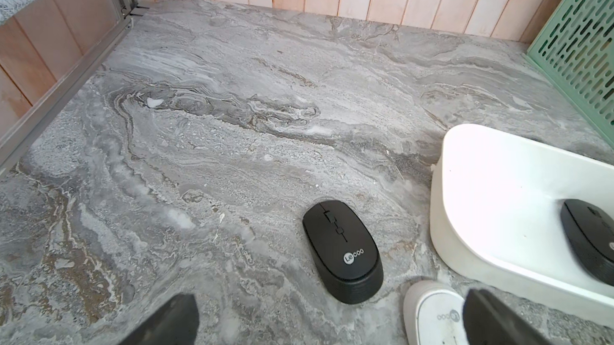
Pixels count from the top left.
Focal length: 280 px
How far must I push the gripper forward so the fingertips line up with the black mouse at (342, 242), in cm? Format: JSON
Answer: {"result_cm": 12.9}
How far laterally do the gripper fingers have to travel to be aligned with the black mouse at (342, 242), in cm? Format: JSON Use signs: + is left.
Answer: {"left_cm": -1.0}
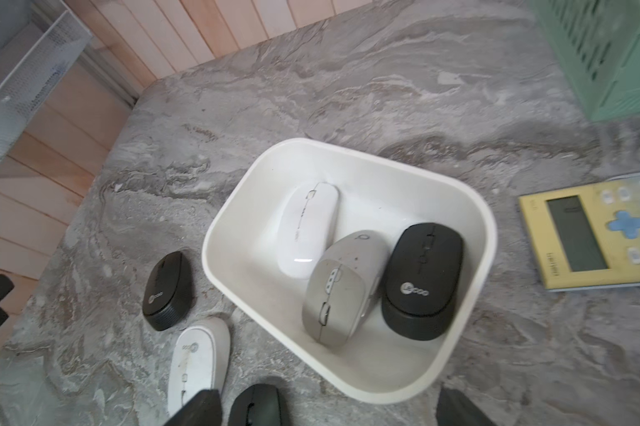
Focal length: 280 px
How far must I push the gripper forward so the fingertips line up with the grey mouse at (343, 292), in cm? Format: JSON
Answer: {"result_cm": 13.7}
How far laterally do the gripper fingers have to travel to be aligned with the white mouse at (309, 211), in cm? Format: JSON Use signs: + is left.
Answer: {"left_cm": 2.6}
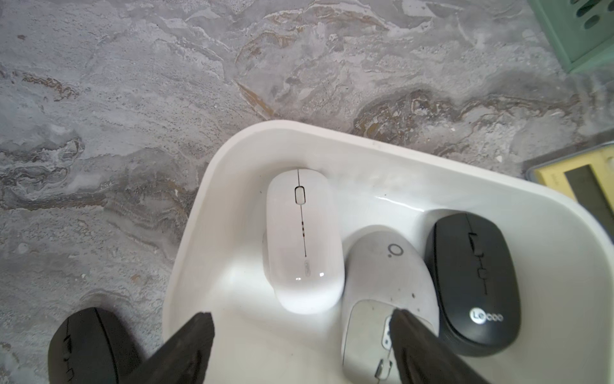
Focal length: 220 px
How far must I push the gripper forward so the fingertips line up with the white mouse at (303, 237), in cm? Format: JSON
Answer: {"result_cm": 6.3}
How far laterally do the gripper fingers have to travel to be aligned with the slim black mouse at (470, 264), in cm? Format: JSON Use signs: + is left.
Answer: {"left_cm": -12.1}
